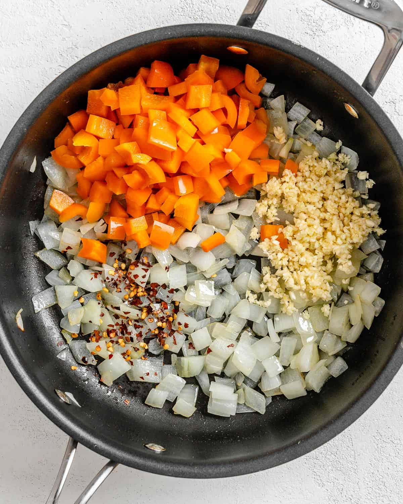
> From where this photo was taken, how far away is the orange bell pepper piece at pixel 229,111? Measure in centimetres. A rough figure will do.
About 39cm
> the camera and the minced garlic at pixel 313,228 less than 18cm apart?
No
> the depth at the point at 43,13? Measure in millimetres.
About 415mm
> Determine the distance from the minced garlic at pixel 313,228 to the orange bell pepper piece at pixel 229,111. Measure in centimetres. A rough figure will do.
About 10cm
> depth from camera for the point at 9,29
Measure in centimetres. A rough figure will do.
About 42cm
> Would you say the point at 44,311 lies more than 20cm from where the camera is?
Yes
